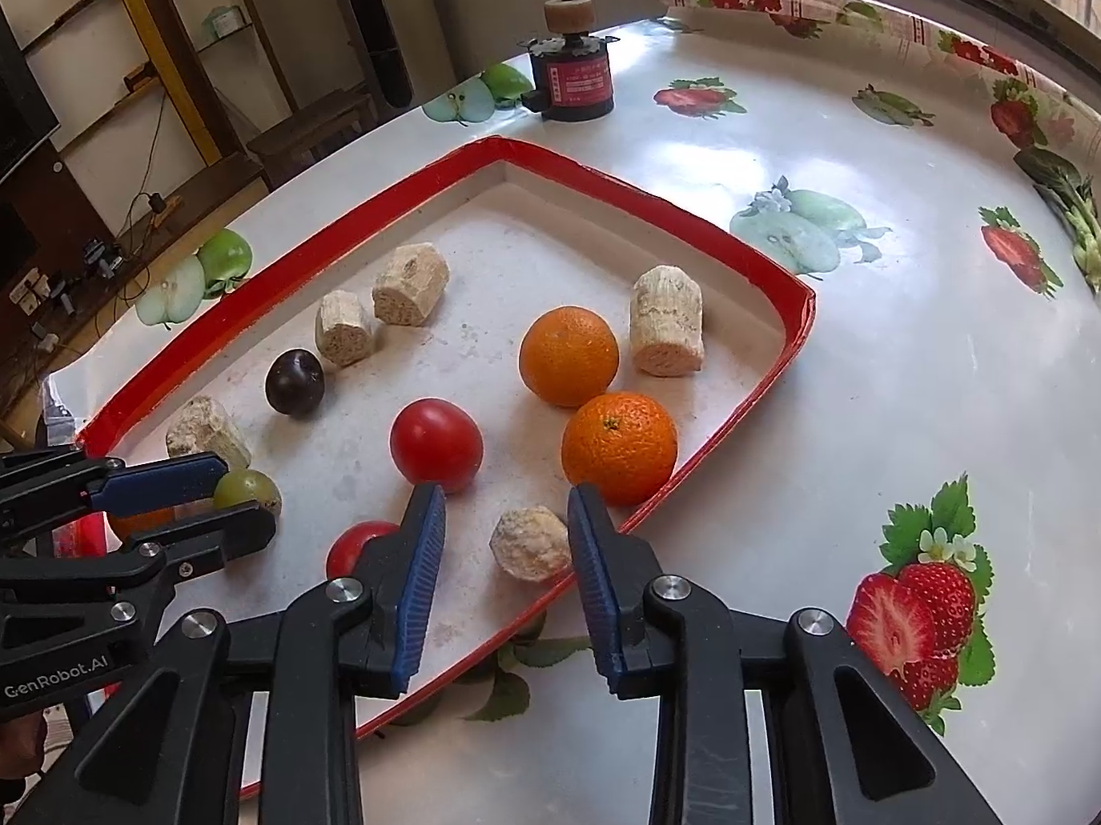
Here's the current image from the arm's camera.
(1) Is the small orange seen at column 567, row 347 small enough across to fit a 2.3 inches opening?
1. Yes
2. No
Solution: 1
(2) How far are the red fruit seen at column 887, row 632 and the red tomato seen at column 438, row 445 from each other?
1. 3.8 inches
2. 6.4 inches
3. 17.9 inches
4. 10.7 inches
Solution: 2
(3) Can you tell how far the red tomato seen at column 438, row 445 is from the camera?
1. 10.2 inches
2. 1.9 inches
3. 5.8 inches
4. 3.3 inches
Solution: 3
